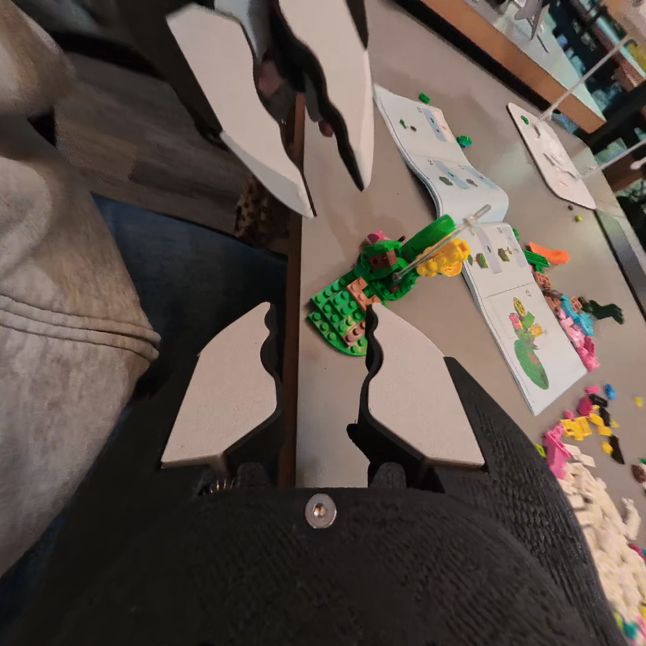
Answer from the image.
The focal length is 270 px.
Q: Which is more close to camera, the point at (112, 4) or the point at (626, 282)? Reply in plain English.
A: It looks like the point at (112, 4) is nearer.
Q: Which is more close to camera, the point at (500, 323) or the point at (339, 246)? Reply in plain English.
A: It looks like the point at (339, 246) is nearer.
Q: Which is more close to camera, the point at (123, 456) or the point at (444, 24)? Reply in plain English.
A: It looks like the point at (123, 456) is nearer.
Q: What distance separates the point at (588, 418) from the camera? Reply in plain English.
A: 26.7 centimeters from the camera.
